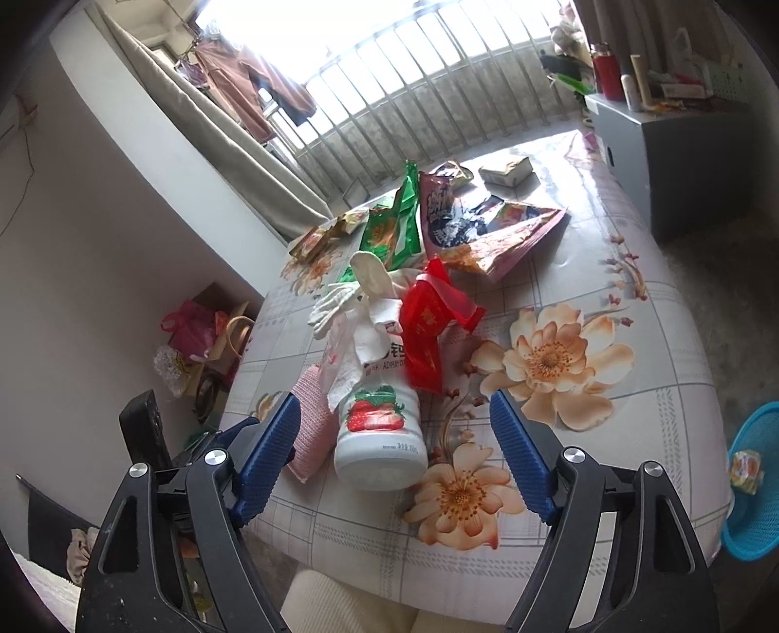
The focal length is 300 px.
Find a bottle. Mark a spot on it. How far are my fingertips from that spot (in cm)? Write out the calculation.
Where the fingertips would meet: at (400, 402), depth ≈ 12.9 cm
Bottle: at (380, 449), depth ≈ 16.9 cm
Ahead = object depth - fingertip depth = 16.9 - 12.9 = 4.0 cm
Right of the fingertips ≈ -1.2 cm
Down from the fingertips ≈ 4.2 cm
Straight-line distance = sqrt(ahead^2 + right^2 + down^2) = sqrt(4.0^2 + (-1.2)^2 + 4.2^2) = 5.9 cm
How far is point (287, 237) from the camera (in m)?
1.322
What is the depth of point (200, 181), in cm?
92.1
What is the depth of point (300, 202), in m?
1.287
